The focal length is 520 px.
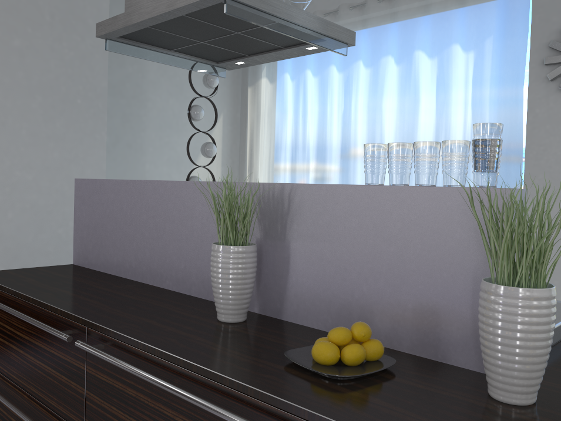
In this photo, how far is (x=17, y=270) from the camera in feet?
8.12

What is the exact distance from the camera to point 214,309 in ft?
5.95

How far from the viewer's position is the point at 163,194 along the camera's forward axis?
2.16 m

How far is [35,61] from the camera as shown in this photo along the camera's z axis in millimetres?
3684

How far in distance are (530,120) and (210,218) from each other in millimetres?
2961

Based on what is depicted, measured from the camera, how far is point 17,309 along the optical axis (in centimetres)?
201

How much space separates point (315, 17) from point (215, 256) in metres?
1.37

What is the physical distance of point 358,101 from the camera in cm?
506

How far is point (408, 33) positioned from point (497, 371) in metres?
4.11

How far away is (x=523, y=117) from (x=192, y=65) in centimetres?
257

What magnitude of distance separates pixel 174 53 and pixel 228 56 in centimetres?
31

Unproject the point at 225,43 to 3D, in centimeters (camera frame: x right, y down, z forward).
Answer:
(-29, -88, 274)

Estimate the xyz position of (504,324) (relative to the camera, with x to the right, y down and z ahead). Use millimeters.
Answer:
(450, 229, 1050)

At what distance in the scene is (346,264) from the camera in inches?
60.1

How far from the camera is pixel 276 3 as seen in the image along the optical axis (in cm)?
224

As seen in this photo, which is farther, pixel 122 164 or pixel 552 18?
pixel 122 164

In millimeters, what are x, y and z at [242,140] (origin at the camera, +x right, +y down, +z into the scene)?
(-446, -837, 6174)

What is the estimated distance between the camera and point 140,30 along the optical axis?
101 inches

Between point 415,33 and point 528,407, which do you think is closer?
point 528,407

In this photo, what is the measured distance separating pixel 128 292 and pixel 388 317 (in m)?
1.09

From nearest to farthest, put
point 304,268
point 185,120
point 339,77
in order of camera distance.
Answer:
point 304,268, point 339,77, point 185,120

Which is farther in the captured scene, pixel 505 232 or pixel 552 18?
pixel 552 18

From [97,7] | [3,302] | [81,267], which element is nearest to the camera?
[3,302]
